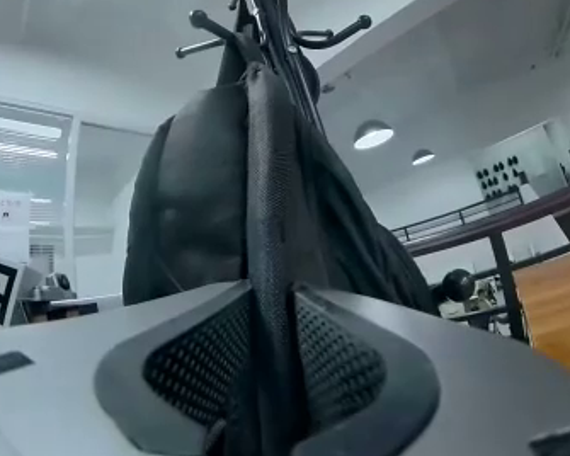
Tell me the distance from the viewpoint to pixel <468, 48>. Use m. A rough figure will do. 3.0 metres
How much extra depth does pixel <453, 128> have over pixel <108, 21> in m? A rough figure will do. 3.5 metres
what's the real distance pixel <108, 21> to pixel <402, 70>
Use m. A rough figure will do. 4.1 metres
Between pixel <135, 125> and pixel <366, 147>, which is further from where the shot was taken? pixel <366, 147>
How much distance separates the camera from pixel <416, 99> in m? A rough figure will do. 4.1 metres
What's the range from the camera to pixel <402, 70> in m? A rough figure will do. 3.4 metres
